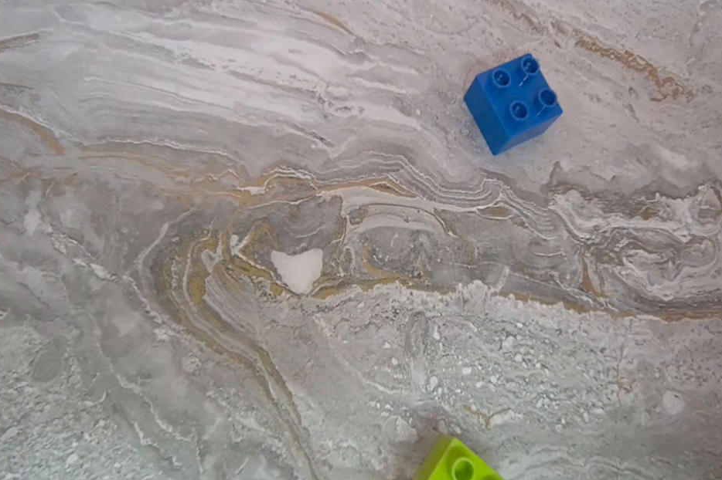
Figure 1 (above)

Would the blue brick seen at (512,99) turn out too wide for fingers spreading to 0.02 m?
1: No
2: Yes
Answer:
2: Yes
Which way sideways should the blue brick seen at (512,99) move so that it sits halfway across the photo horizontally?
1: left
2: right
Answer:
1: left
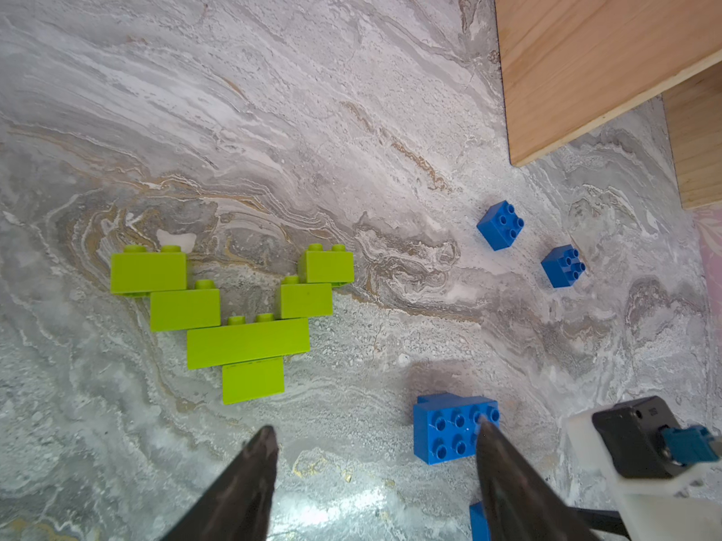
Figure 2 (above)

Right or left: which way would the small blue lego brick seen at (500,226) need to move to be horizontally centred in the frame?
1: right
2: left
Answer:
2: left
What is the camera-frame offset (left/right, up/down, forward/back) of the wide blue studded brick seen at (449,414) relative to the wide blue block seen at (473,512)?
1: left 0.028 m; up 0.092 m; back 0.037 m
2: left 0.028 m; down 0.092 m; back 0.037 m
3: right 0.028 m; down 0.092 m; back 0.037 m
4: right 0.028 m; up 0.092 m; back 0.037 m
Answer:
1: left 0.028 m; up 0.092 m; back 0.037 m
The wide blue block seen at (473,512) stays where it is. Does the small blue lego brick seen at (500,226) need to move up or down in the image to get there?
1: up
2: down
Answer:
2: down
